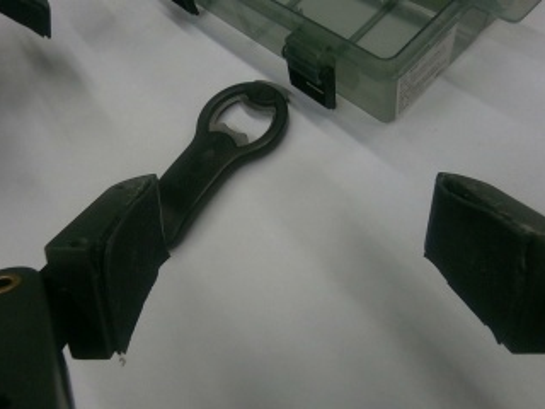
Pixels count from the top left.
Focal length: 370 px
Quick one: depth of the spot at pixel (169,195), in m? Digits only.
0.171
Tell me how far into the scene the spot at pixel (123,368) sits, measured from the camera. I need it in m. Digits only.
0.155
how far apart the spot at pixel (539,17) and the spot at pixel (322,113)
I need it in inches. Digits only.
4.2
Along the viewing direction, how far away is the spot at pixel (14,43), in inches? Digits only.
11.3
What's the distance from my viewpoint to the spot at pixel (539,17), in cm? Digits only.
16.8
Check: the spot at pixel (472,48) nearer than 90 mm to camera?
Nope.
